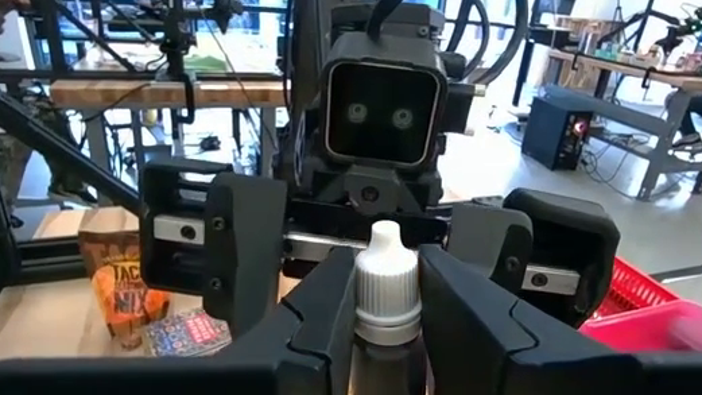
### What is the depth value of the small white-capped dropper bottle near x=387, y=314? Use a full sentence.
The small white-capped dropper bottle near x=387, y=314 appears at a camera distance of 0.09 m.

### Which lies at a shorter distance from the camera: point x=660, y=179 or point x=146, y=59? Use a full sentence.
Point x=660, y=179 and point x=146, y=59 differ in depth, and the closer of them is point x=146, y=59.

### What's the distance from my viewpoint to point x=511, y=112? Use a full sentence.
Point x=511, y=112 sits 4.40 m from the camera.

### Determine whether point x=252, y=215 is positioned at a distance of less than 0.2 m from the camera.
Yes

### From this vantage point, how far off is point x=361, y=46? Use a full sentence.
Measured from the camera, point x=361, y=46 is 0.17 m away.

### What distance is there between point x=361, y=46 and the small white-capped dropper bottle near x=387, y=314? Use a full sentence.
As the crow flies, point x=361, y=46 to the small white-capped dropper bottle near x=387, y=314 is 0.12 m.

